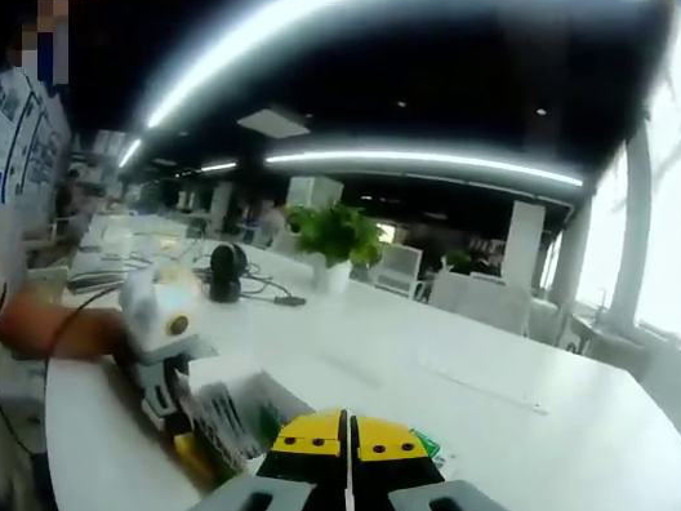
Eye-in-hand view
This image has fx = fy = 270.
- camera depth of the spot at pixel (303, 367): 0.25 metres
- camera depth of the spot at pixel (195, 114): 3.45 metres
- camera depth of the spot at pixel (493, 137): 2.73 metres
